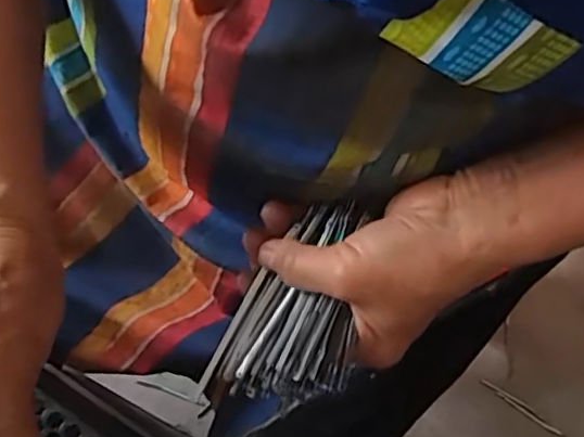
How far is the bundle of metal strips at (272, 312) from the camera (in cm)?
34.8
